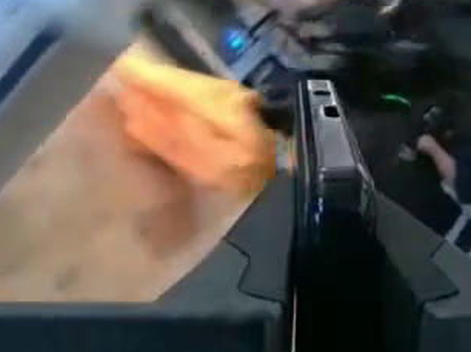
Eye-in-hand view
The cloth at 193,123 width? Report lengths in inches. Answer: 3.9 inches
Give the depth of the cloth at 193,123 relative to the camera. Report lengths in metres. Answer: 0.475 metres
